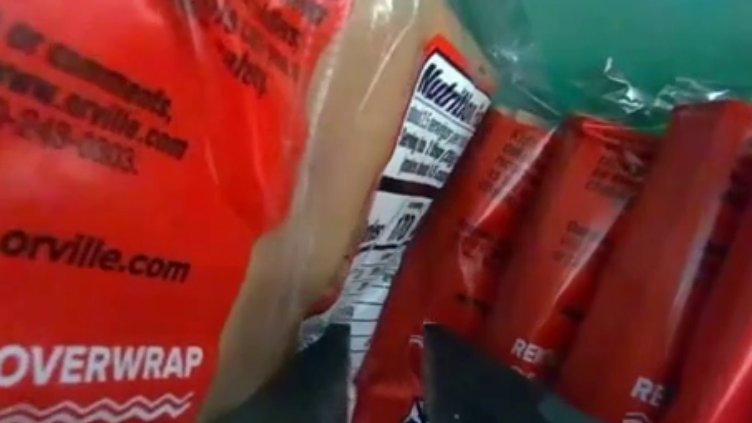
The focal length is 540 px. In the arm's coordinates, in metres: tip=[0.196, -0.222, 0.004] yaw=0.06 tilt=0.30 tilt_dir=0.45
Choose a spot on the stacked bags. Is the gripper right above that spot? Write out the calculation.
Stacked bags: pixel (610, 249)
Going straight down, the gripper lands at: (380, 328)
Gap right in the picture: about 0.039 m
Gap up in the picture: about 0.020 m
Picture right, in the arm's axes = (cos(yaw), sin(yaw)) = (cos(0.06), sin(0.06)) = (0.998, 0.060)
Picture up, in the arm's axes = (-sin(yaw), cos(yaw)) = (-0.060, 0.998)
Move = gap right * picture right + gap up * picture up = 0.039 * (0.998, 0.060) + 0.020 * (-0.060, 0.998) = (0.038, 0.022) m
Goal = tip + move = (0.196, -0.222) + (0.038, 0.022) = (0.234, -0.200) m
Distance to move = sqrt(0.038^2 + 0.022^2) = 0.044 m
Lined up (within 0.02 m)? 0.044 >= 0.02, so no
